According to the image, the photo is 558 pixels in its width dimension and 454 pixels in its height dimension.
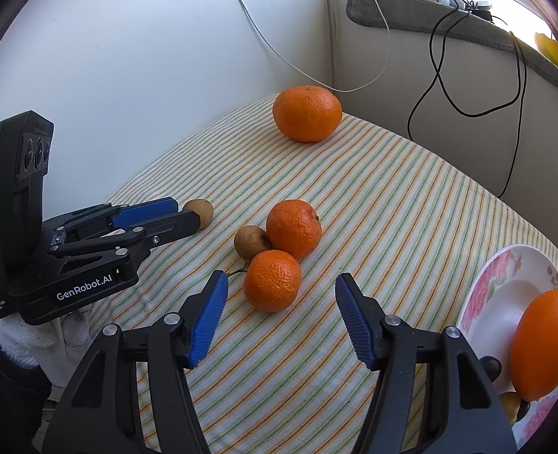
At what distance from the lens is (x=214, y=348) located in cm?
11.9

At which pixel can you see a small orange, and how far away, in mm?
[272,280], 115 mm

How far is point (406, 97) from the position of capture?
302 millimetres

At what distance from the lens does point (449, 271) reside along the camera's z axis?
0.123 m

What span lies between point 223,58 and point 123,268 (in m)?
0.289

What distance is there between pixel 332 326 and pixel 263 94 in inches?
13.44

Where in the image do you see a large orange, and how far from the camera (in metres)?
(307,112), 0.188 metres

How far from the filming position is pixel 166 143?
0.833 feet

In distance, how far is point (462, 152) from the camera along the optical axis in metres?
0.282

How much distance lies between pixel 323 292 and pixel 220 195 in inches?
4.90

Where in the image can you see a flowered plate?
[501, 291]

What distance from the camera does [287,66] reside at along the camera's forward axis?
12.11 inches

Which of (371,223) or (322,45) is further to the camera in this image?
(322,45)

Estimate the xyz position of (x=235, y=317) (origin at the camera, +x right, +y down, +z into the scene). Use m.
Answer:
(-0.028, 0.058, 0.131)

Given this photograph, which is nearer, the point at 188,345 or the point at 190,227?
the point at 188,345

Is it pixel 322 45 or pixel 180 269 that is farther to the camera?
pixel 322 45

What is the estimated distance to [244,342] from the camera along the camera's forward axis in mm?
121

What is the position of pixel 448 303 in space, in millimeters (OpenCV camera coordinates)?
(115, 53, 111)

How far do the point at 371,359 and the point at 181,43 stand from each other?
328mm

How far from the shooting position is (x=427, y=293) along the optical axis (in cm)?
11.9
